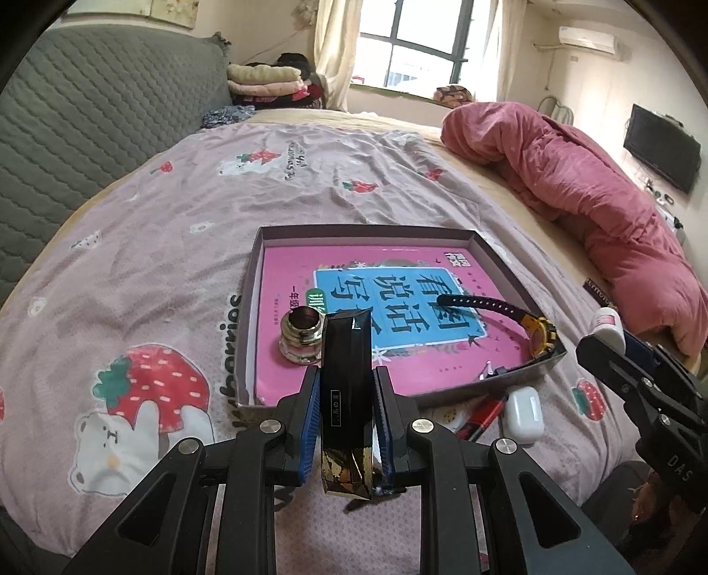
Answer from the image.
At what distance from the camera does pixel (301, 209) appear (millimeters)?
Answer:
412 mm
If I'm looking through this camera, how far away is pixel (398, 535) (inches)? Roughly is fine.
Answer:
5 in
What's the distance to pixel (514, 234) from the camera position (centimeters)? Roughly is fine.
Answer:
43 cm
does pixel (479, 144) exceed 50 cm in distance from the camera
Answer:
Yes
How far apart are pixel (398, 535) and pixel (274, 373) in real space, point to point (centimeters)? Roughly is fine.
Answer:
16 cm
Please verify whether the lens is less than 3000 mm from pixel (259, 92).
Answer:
Yes
